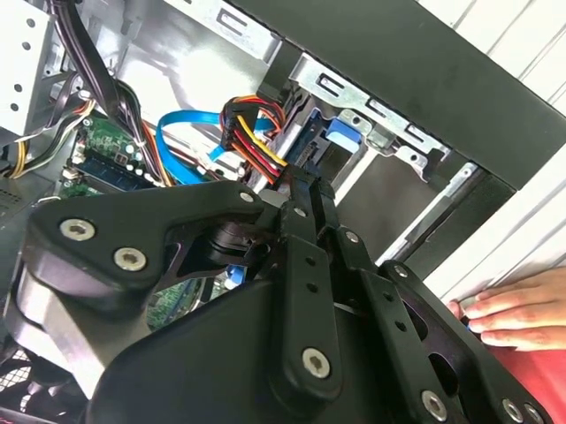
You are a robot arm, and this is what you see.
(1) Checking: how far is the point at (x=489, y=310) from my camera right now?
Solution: 15.8 inches
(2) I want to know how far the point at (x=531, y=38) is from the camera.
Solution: 11.7 inches
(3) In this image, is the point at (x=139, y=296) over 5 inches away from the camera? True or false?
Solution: false
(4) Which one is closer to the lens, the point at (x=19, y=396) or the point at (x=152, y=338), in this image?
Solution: the point at (x=152, y=338)
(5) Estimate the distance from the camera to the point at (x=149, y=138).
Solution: 10.6 inches
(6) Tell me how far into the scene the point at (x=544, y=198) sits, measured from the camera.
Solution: 14.5 inches
